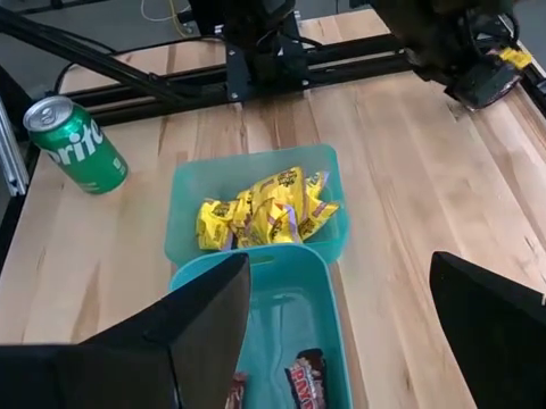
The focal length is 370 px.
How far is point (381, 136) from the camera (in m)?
0.508
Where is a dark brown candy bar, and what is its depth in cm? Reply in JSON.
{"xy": [307, 370], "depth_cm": 34.0}
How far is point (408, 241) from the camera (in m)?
0.419
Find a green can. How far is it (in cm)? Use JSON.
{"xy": [67, 135], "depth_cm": 40.9}
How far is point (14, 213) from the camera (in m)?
0.493
